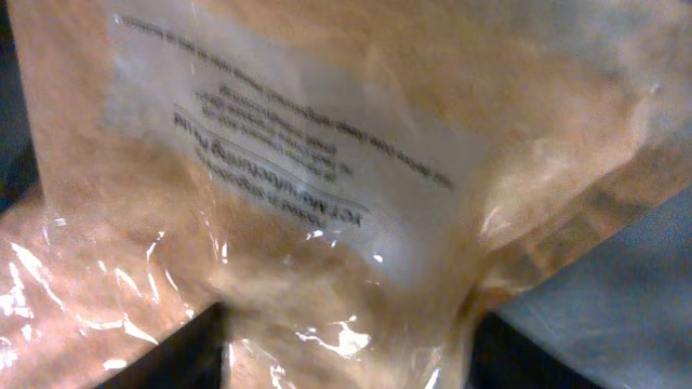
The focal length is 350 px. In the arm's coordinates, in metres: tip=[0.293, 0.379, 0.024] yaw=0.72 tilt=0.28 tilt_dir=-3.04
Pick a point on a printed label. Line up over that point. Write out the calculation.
Printed label: pixel (301, 136)
Where the gripper would land: (343, 319)
Error right in the picture ≈ -0.004 m
Error up in the picture ≈ 0.051 m
Picture right, in the arm's axes = (cos(yaw), sin(yaw)) = (cos(0.72), sin(0.72)) = (0.752, 0.659)
Picture up, in the arm's axes = (-sin(yaw), cos(yaw)) = (-0.659, 0.752)
Move = error right × picture right + error up × picture up = -0.004 × (0.752, 0.659) + 0.051 × (-0.659, 0.752) = (-0.037, 0.036) m
Goal = tip + move = (0.293, 0.379) + (-0.037, 0.036) = (0.256, 0.415) m
Distance to move = √((-0.037)² + 0.036²) = 0.052 m
Lined up already (within 0.02 m)? 0.052 ≥ 0.02, so no
